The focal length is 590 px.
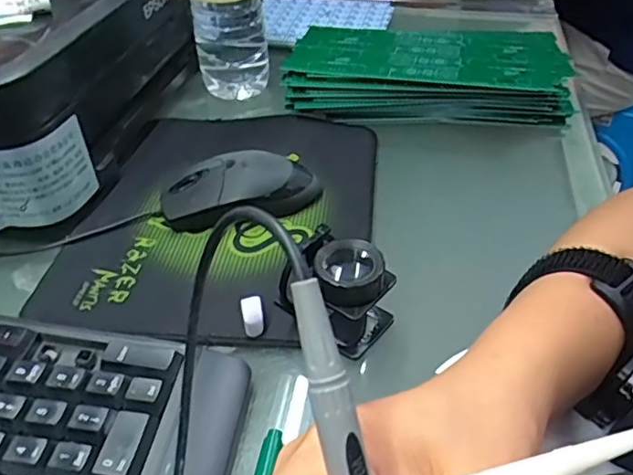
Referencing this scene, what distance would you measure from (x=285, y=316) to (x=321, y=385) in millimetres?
224

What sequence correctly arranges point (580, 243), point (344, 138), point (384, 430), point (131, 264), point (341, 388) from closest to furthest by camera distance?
point (341, 388), point (384, 430), point (580, 243), point (131, 264), point (344, 138)

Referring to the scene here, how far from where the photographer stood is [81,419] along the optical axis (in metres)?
0.277

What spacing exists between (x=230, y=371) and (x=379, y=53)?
344mm

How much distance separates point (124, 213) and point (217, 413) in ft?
0.648

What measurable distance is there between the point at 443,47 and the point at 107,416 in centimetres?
42.6

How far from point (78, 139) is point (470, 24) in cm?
48.9

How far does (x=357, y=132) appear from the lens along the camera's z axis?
1.689ft

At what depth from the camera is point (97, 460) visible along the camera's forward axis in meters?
0.261

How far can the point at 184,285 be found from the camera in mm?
385

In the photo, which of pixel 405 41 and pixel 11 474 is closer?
pixel 11 474

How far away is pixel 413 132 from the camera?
52.3 centimetres

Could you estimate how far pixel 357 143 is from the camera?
0.500 m

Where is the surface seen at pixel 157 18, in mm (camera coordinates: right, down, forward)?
(-130, -180, 500)

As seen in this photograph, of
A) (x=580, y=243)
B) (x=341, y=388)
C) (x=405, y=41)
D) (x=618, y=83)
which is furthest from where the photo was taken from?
(x=618, y=83)

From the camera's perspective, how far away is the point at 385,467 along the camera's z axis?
150 millimetres

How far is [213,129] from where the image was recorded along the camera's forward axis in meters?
0.534

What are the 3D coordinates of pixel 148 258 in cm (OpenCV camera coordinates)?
(-11.3, 1.5, 40.7)

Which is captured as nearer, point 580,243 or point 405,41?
point 580,243

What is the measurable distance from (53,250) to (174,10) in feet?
0.760

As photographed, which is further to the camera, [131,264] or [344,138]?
[344,138]

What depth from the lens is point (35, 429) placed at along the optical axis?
0.273m

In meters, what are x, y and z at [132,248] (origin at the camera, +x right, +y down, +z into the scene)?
(-0.126, 0.007, 0.415)
